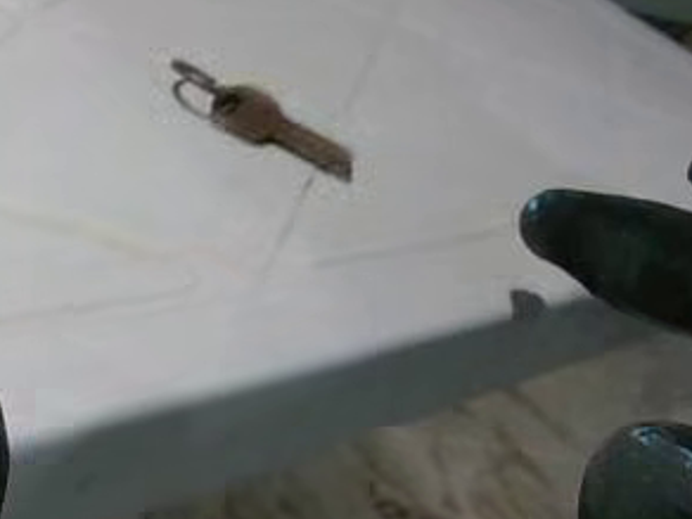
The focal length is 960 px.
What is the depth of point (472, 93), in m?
0.353
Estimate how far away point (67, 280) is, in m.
0.212
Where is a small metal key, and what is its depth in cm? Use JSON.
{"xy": [242, 110], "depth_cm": 28.4}
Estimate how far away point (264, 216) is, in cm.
25.3
